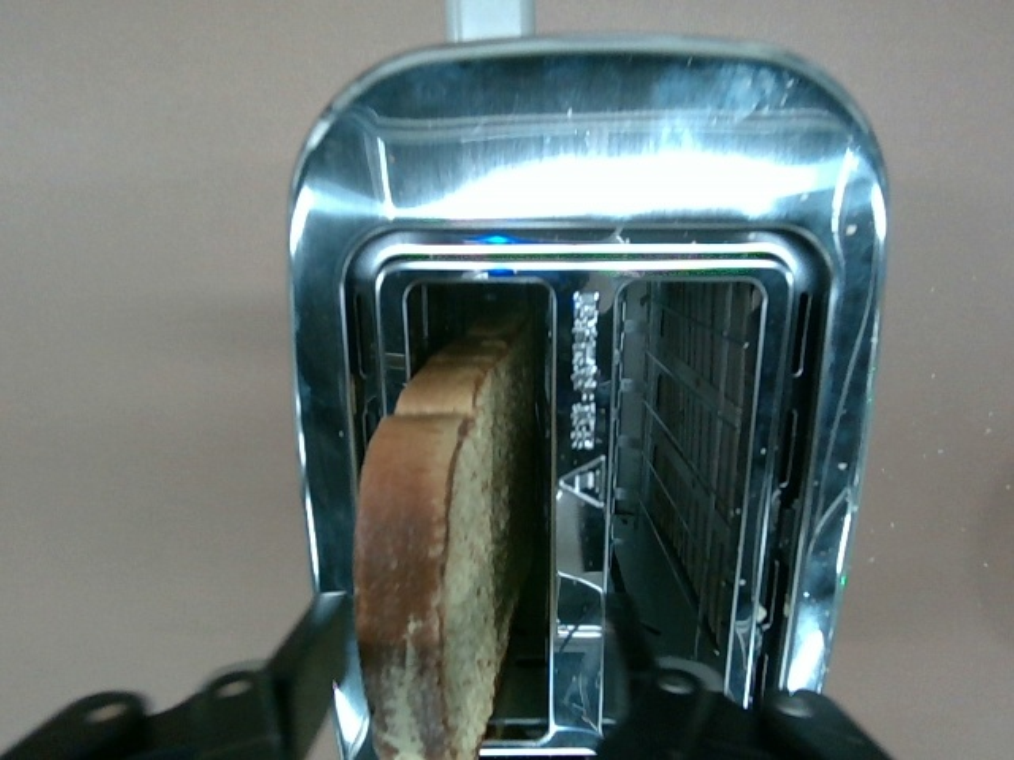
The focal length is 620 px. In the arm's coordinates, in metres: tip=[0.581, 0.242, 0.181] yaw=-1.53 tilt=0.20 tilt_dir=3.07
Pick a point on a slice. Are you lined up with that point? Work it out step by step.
Slice: at (449, 474)
Going straight down, the gripper lands at: (473, 618)
Gap right in the image ≈ -0.001 m
Gap up in the image ≈ 0.053 m
Image right, in the arm's axes = (cos(yaw), sin(yaw)) = (cos(-1.53), sin(-1.53)) = (0.041, -0.999)
Image up, in the arm's axes = (-sin(yaw), cos(yaw)) = (0.999, 0.041)
Move = gap right · image right + gap up · image up = -0.001 · (0.041, -0.999) + 0.053 · (0.999, 0.041) = (0.053, 0.003) m
New position = tip + move = (0.581, 0.242) + (0.053, 0.003) = (0.634, 0.245) m
Distance to move = √(0.053² + 0.003²) = 0.053 m
Lined up (within 0.02 m)? 0.053 ≥ 0.02, so no
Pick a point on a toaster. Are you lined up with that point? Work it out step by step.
Toaster: at (670, 197)
Going straight down, the gripper lands at: (473, 618)
Gap right in the image ≈ 0.049 m
Gap up in the image ≈ 0.107 m
Image right, in the arm's axes = (cos(yaw), sin(yaw)) = (cos(-1.53), sin(-1.53)) = (0.041, -0.999)
Image up, in the arm's axes = (-sin(yaw), cos(yaw)) = (0.999, 0.041)
Move = gap right · image right + gap up · image up = 0.049 · (0.041, -0.999) + 0.107 · (0.999, 0.041) = (0.109, -0.045) m
New position = tip + move = (0.581, 0.242) + (0.109, -0.045) = (0.690, 0.197) m
Distance to move = √(0.109² + (-0.045)²) = 0.118 m
Lined up (within 0.02 m)? 0.118 ≥ 0.02, so no
